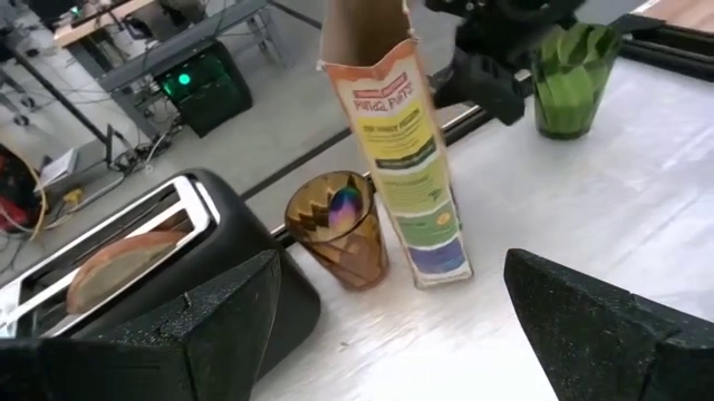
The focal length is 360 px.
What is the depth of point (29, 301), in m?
0.264
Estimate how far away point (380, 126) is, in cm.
23.6
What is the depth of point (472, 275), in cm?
37.4
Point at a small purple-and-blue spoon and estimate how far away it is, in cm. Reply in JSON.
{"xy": [345, 203], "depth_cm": 33.9}
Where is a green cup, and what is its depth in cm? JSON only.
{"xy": [569, 77], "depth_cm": 39.2}
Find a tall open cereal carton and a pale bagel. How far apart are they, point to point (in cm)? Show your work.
Tall open cereal carton: at (398, 156), depth ≈ 25.3 cm
Pale bagel: at (117, 262), depth ≈ 25.0 cm
Offset in the image plane ≈ 21.0 cm
Depth offset = 25.3 − 25.0 = 0.3 cm
Total distance = √(offset in the image plane² + depth offset²) = √(21.0² + 0.3²) = 21.0 cm
